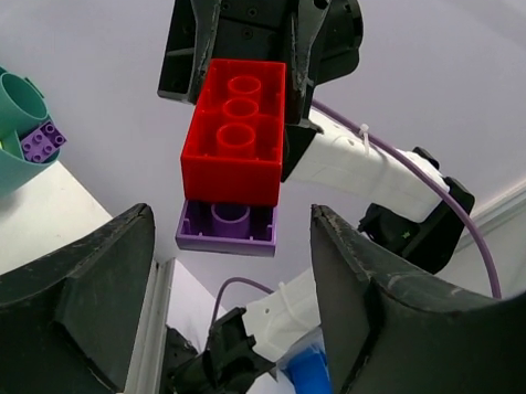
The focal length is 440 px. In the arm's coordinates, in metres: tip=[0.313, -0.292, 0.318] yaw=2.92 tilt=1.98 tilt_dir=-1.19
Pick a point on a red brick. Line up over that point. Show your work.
Red brick: pixel (234, 132)
Going straight down, the gripper lands at: (230, 212)
Gap right in the picture ≈ -0.021 m
Gap up in the picture ≈ 0.000 m
Picture right, in the arm's axes = (cos(yaw), sin(yaw)) = (cos(2.92), sin(2.92)) = (-0.976, 0.220)
Picture up, in the arm's axes = (-sin(yaw), cos(yaw)) = (-0.220, -0.976)
Move = gap right * picture right + gap up * picture up = -0.021 * (-0.976, 0.220) + 0.000 * (-0.220, -0.976) = (0.020, -0.005) m
Goal = tip + move = (0.313, -0.292) + (0.020, -0.005) = (0.333, -0.297) m
Length of the move = sqrt(0.020^2 + (-0.005)^2) = 0.021 m
Lined up to begin with (within 0.02 m)? 0.021 >= 0.02, so no
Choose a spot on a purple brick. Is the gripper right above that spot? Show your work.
Purple brick: pixel (227, 226)
Going straight down, the gripper lands at: (230, 212)
Gap right in the picture ≈ 0.001 m
Gap up in the picture ≈ -0.009 m
Picture right, in the arm's axes = (cos(yaw), sin(yaw)) = (cos(2.92), sin(2.92)) = (-0.976, 0.220)
Picture up, in the arm's axes = (-sin(yaw), cos(yaw)) = (-0.220, -0.976)
Move = gap right * picture right + gap up * picture up = 0.001 * (-0.976, 0.220) + (-0.009) * (-0.220, -0.976) = (0.001, 0.009) m
Goal = tip + move = (0.313, -0.292) + (0.001, 0.009) = (0.314, -0.283) m
Length of the move = sqrt(0.001^2 + 0.009^2) = 0.009 m
Lined up (within 0.02 m)? 0.009 < 0.02, so yes
